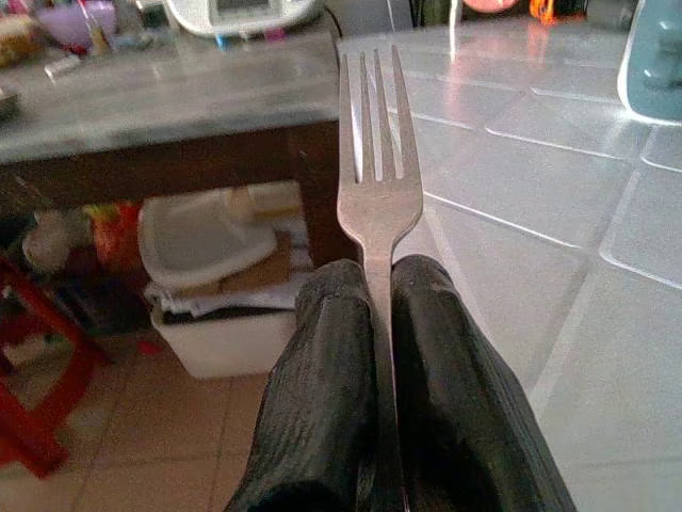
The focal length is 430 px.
The spot at pixel (166, 179) — depth, in centimeters? 48.0 cm
Next: depth of the spot at pixel (390, 189) minus depth of the spot at pixel (392, 321). [centimeters] 3.7 cm
what is distance of the spot at pixel (182, 261) to the camera
[centimeters] 92.9 cm
hey which is further back, the spot at pixel (161, 324) or the spot at pixel (225, 216) the spot at pixel (225, 216)
So how far away from us is the spot at pixel (400, 41) in this picture, in centimeters? 60.5 cm
What's the 3D distance the spot at pixel (225, 216) to the spot at pixel (390, 189), in centimeters? 96.8 cm
